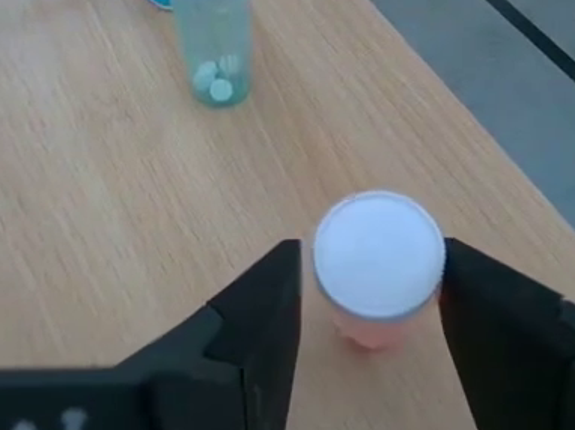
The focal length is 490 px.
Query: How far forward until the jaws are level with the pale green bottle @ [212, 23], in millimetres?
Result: 58 mm
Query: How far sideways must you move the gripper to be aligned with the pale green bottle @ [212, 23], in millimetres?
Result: Left 46 mm
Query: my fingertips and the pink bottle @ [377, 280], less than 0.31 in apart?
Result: No
